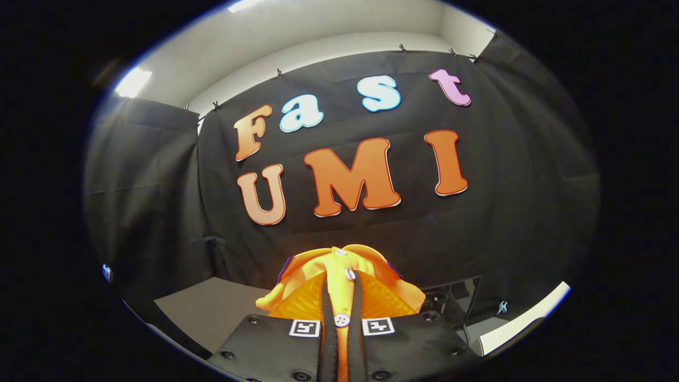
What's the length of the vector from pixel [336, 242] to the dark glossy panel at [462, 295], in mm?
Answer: About 811 millimeters.
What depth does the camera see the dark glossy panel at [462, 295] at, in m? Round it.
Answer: About 0.60 meters.
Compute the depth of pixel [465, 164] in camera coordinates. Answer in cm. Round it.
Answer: About 62 centimeters.
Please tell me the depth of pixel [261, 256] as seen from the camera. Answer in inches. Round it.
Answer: About 33 inches.
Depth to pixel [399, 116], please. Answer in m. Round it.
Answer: About 0.68 meters.
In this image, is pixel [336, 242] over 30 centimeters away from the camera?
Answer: Yes.
